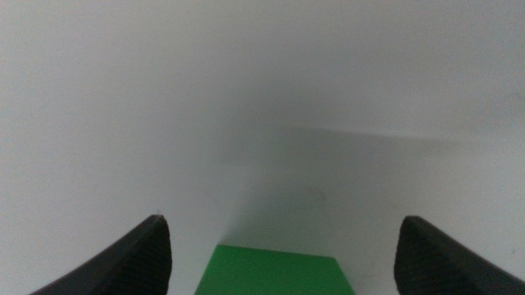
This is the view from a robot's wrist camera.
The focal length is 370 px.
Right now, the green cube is 3 cm from the gripper tips.
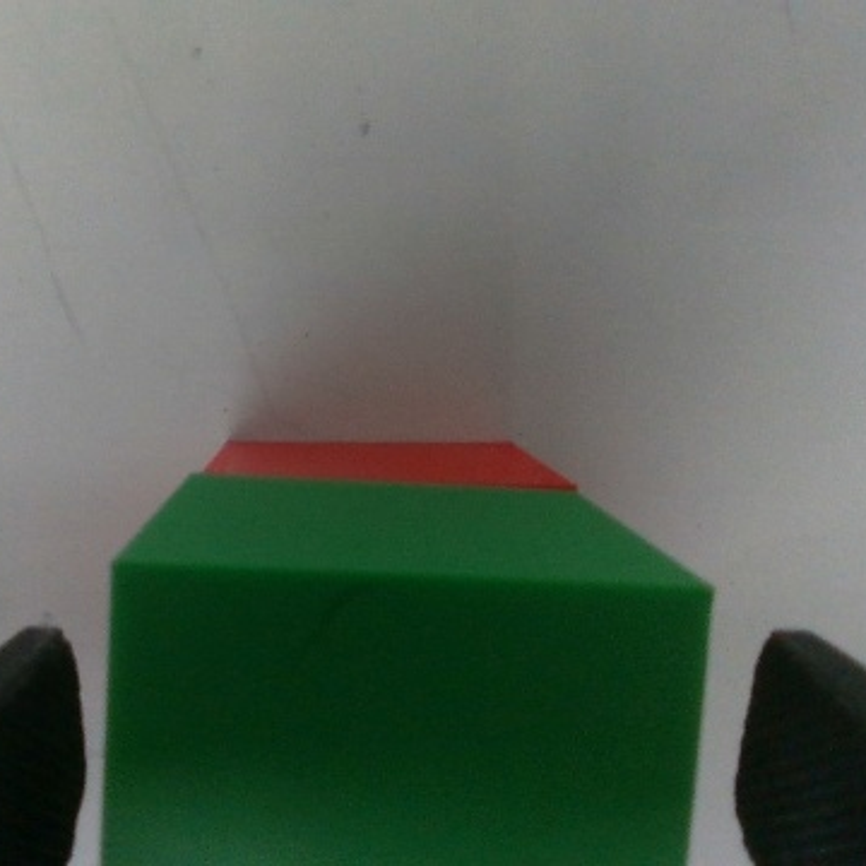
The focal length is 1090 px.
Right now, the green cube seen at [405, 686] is 2 cm from the gripper tips.
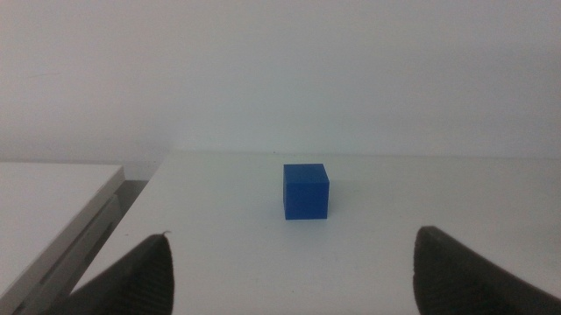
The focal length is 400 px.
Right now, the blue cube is 32 cm from the gripper tips.
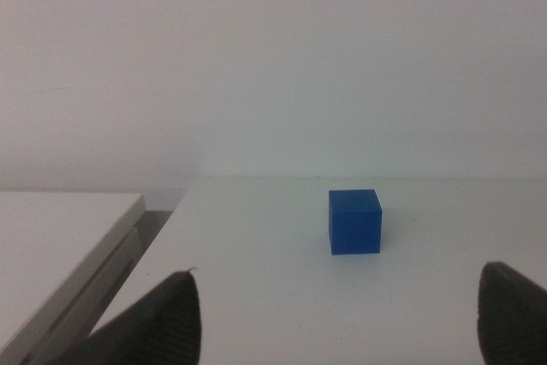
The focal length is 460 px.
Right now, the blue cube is 33 cm from the gripper tips.
